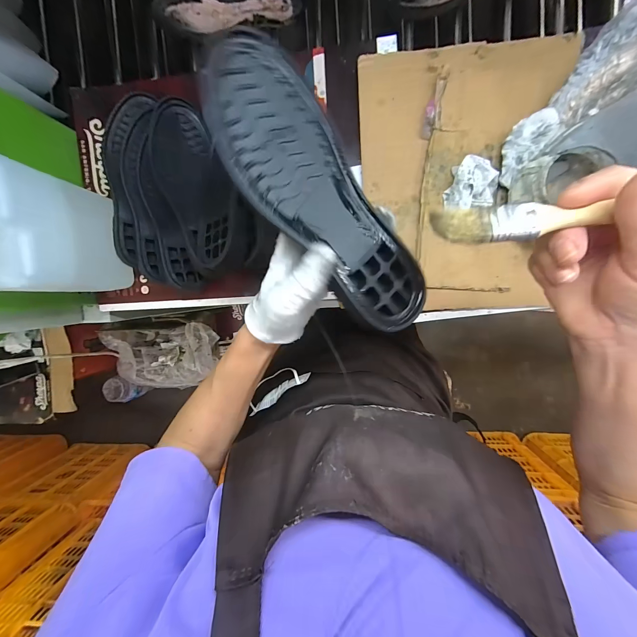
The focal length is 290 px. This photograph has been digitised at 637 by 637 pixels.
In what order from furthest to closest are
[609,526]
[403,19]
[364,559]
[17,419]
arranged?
[17,419] → [403,19] → [609,526] → [364,559]

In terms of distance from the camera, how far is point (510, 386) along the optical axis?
1061 millimetres

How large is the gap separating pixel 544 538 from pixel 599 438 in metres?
0.12

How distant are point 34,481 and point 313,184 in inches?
66.23

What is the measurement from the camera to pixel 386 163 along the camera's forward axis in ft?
1.23

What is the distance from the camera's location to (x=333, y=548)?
0.17 meters

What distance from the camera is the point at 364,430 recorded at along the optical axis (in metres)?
0.20

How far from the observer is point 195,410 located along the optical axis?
30.0 centimetres

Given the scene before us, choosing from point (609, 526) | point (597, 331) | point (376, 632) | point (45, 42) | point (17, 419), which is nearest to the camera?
point (376, 632)

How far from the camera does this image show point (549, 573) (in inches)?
6.63

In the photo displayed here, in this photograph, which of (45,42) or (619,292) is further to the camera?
(45,42)

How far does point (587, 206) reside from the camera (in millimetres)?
160

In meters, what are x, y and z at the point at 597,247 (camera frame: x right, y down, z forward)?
(0.181, -0.046, 0.190)

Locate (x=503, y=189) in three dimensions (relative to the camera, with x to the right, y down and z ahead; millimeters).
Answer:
(224, -157, 356)

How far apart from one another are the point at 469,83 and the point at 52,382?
1271 millimetres

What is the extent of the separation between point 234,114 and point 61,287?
0.30 m

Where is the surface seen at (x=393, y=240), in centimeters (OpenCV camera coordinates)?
(5.6, -5.9, 22.1)

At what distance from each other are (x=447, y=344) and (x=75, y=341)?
1.38 meters

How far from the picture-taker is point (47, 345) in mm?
912

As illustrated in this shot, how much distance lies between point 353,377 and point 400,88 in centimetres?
36.7

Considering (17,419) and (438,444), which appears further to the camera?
(17,419)

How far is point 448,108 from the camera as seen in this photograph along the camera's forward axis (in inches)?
13.83
